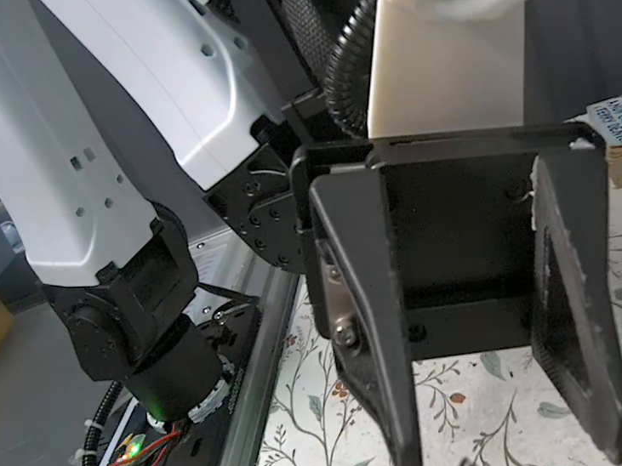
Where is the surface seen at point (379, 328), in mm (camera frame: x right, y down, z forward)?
(17, 20, 131)

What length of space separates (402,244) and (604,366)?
0.079 m

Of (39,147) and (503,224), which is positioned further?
(39,147)

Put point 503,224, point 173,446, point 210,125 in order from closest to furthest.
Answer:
1. point 503,224
2. point 210,125
3. point 173,446

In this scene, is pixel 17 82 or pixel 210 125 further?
pixel 17 82

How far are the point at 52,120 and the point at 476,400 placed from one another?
29.3 centimetres

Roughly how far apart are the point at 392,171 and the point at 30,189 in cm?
27.8

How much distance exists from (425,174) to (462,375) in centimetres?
24.6

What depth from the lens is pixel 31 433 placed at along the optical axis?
0.595 metres

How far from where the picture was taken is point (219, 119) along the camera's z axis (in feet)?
0.921

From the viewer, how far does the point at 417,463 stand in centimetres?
11.5

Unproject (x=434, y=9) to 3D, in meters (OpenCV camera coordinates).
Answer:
(0.032, -0.053, 0.143)

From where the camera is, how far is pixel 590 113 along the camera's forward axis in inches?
20.38

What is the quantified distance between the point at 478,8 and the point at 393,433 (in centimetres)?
9.9

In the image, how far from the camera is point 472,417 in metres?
0.345

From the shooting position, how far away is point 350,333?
0.180 meters

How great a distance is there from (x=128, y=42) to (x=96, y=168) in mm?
125

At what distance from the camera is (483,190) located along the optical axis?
0.549 feet

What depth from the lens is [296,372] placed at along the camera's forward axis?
0.471 m

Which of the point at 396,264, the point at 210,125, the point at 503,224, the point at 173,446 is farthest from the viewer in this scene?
the point at 173,446

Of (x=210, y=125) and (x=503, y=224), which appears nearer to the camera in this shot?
(x=503, y=224)

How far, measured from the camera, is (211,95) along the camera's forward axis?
27.9 centimetres

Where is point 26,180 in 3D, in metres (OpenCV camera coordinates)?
(-0.153, -0.028, 0.378)
